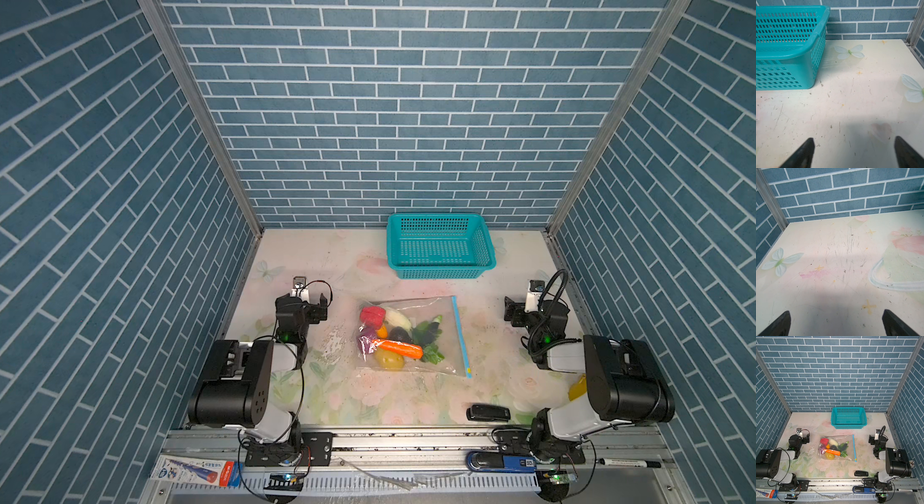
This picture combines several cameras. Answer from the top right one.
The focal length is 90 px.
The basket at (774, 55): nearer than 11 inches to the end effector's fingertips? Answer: Yes.
